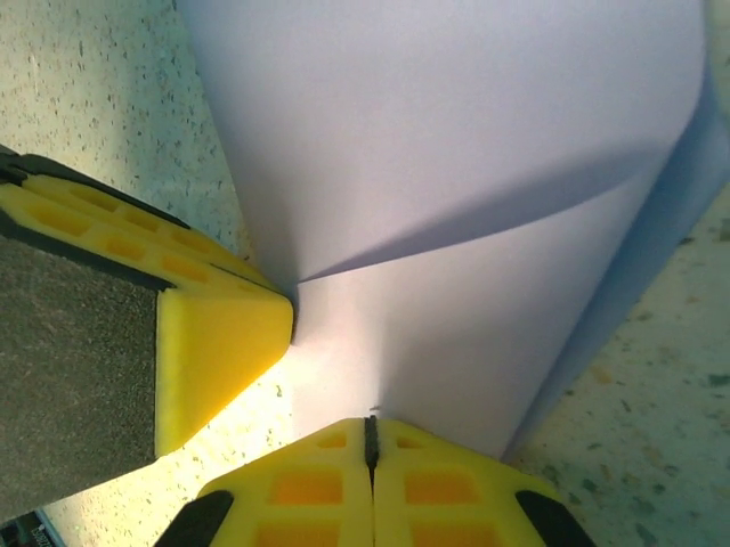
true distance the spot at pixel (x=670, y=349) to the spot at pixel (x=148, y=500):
21.0cm
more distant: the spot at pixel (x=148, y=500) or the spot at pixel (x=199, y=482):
The spot at pixel (x=148, y=500)
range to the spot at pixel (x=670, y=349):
6.2cm
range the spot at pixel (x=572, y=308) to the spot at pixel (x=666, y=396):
1.7cm
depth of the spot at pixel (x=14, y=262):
6.6cm
